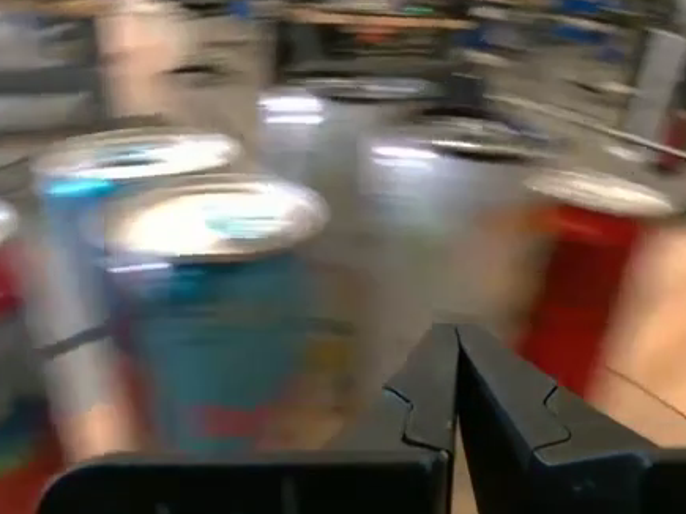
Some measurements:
The blurred cans located at (218, 270) has a depth from the camera of 12.7 centimeters.
Comparing the spot at (182, 312) with the spot at (22, 131), the object at greater depth is the spot at (22, 131).
Measured from the camera, the spot at (652, 317) is 42.3 centimeters away.
